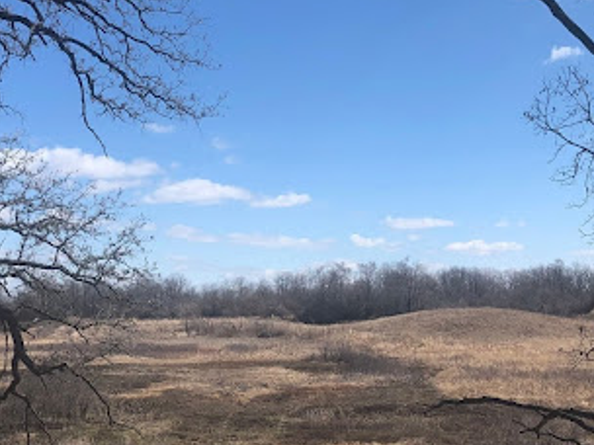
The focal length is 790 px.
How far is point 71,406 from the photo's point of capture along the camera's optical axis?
2689 cm

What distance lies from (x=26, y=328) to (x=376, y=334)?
58557mm

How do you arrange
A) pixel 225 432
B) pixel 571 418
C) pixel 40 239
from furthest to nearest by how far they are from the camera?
1. pixel 225 432
2. pixel 40 239
3. pixel 571 418

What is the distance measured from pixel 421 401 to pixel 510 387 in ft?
14.7

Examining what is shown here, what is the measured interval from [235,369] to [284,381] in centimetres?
632

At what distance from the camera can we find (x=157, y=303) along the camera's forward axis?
415 inches

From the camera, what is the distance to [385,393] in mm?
34669

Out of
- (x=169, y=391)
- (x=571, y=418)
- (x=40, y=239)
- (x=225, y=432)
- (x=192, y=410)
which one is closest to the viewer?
(x=571, y=418)

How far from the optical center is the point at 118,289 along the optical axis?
10431 mm

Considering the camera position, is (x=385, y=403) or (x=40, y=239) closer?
(x=40, y=239)

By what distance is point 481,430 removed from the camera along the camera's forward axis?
82.4 ft

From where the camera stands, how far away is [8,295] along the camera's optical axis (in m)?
11.0

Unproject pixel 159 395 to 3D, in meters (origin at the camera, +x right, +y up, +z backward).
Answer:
(-6.01, -7.51, -33.81)

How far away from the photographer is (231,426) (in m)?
26.2

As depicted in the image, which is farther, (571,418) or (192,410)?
(192,410)

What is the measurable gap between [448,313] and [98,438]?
56.4m

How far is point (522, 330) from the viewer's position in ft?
225

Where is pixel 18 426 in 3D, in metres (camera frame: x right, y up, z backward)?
(-8.58, -6.29, -23.57)

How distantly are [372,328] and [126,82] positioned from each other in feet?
208

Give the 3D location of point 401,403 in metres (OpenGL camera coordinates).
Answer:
(4.01, -7.08, -31.45)

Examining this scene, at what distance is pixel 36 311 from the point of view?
34.6 feet

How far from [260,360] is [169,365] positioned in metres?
6.26

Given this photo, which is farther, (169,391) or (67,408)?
(169,391)
